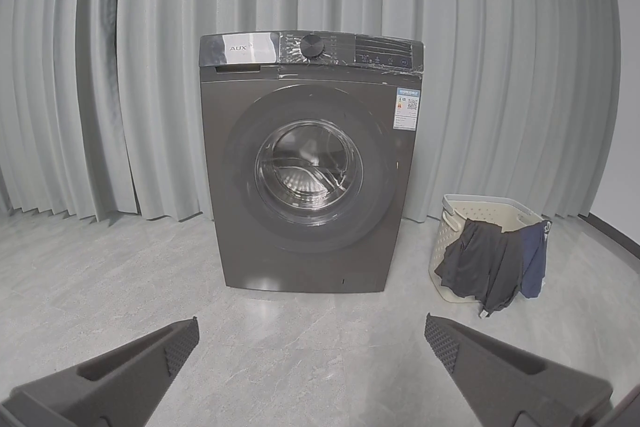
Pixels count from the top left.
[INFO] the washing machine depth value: 67.3 cm
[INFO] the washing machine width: 58.0 cm
